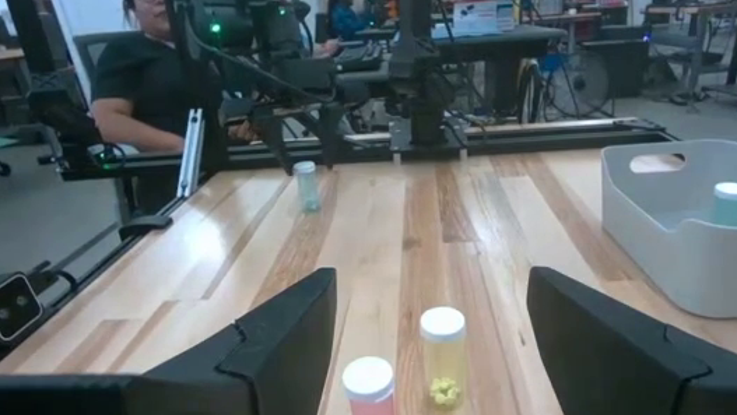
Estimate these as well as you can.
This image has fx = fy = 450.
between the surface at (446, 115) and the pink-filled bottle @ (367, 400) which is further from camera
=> the surface at (446, 115)
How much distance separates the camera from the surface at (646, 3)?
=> 3.692 m
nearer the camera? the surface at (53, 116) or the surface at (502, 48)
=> the surface at (53, 116)
